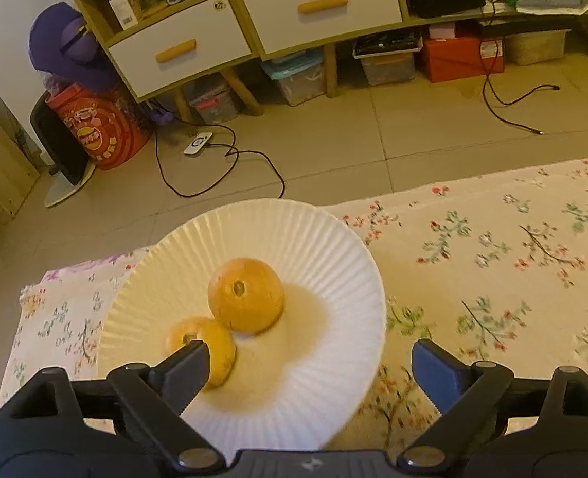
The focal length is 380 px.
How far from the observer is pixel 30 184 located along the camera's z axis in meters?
1.487

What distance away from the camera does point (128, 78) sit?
3.083 feet

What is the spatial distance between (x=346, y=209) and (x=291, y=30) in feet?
2.393

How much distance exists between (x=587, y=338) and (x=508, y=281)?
0.069 m

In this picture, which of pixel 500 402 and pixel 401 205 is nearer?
pixel 500 402

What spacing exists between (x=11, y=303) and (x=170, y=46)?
0.941 meters

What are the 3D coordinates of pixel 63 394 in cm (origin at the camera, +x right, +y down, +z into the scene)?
(-5.0, 3.3, 6.7)

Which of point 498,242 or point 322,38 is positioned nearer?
point 498,242

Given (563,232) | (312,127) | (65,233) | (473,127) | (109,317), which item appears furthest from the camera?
(65,233)

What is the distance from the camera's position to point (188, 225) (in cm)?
30.5

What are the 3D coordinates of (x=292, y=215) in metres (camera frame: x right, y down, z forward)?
(-0.001, -0.017, 0.281)

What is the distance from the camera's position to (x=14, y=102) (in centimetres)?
124.8

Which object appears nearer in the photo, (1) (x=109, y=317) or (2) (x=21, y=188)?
(1) (x=109, y=317)

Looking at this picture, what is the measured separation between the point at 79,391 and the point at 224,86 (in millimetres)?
1071

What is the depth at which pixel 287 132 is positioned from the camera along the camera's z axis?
0.993 meters

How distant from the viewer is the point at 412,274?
0.256 m

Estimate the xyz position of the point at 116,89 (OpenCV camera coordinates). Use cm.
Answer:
(-58.6, -49.4, 109.9)

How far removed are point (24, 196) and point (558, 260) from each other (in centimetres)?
189.7

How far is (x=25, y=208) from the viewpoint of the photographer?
4.533ft

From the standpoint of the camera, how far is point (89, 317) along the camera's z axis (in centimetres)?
33.5

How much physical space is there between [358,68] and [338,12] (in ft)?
0.973

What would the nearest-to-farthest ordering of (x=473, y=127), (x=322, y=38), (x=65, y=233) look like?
(x=473, y=127) < (x=322, y=38) < (x=65, y=233)

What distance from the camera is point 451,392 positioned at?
0.333 feet
